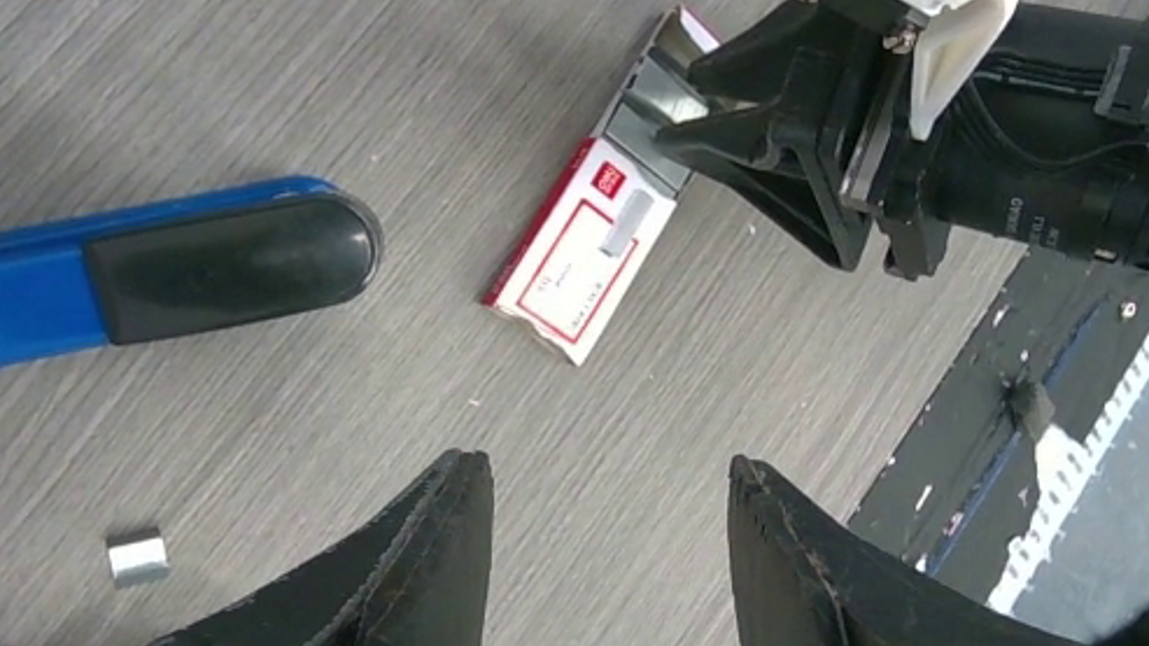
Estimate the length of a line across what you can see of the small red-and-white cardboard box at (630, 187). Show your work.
True size ≈ 4.0 cm
Edges: (576, 153), (671, 212)
Apparent size = √((671 − 576)² + (212 − 153)²) = 112 px
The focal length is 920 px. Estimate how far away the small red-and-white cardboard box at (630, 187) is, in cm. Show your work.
Distance = focal length × true size / apparent size = 920 × 4.0 / 112 = 32.9 cm
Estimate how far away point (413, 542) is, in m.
0.10
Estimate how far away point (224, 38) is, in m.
0.26
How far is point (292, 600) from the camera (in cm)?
8.6
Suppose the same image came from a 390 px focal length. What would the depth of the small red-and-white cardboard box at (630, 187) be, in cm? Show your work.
Distance = focal length × true size / apparent size = 390 × 4.0 / 112 = 13.9 cm
